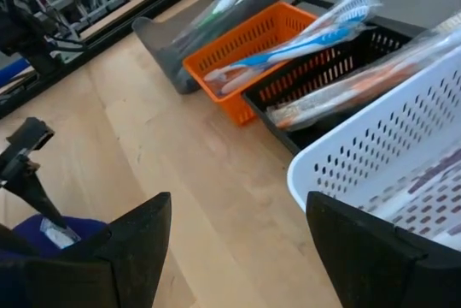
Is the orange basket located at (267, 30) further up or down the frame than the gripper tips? up
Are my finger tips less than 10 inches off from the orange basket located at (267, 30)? nope
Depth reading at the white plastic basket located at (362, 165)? about 8.4 inches
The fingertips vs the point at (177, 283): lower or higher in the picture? higher
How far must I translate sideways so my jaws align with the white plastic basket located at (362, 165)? right by 4.2 inches
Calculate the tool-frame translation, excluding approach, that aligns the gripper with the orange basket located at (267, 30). right by 2.5 inches and up by 3.3 inches
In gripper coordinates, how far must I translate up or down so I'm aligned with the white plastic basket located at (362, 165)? down by 1.0 inches
